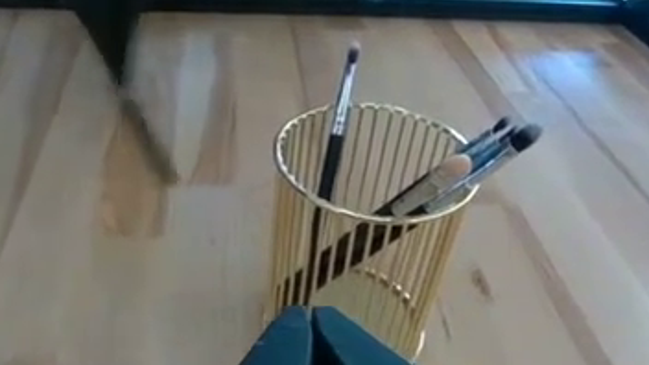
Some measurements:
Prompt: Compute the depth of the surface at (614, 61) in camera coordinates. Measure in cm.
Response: The estimated depth of the surface at (614, 61) from the camera is 58.8 cm.

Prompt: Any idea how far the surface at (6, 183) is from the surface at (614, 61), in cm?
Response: Going straight from the surface at (6, 183) to the surface at (614, 61) covers 52.8 cm.

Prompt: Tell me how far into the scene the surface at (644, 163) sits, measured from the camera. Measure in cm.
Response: The camera sees the surface at (644, 163) at a depth of 44.9 cm.

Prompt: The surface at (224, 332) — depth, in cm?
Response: The surface at (224, 332) lies at roughly 28.1 cm from the camera.

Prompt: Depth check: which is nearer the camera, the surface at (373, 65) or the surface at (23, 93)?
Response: Comparing the surface at (373, 65) with the surface at (23, 93), the nearer to the camera is the surface at (23, 93).

